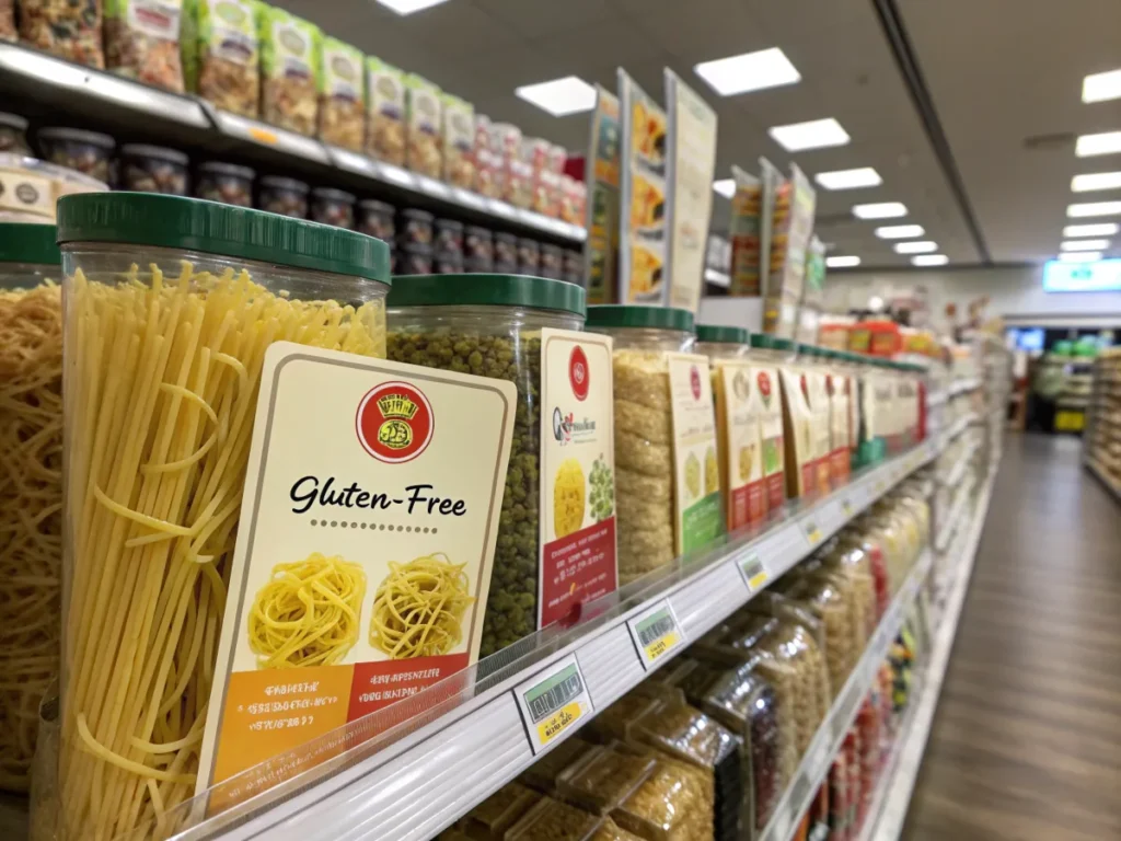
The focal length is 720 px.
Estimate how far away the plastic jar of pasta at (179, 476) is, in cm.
37.4
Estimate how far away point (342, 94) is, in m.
2.020
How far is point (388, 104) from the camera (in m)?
2.154
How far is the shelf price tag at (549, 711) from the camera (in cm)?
53.5
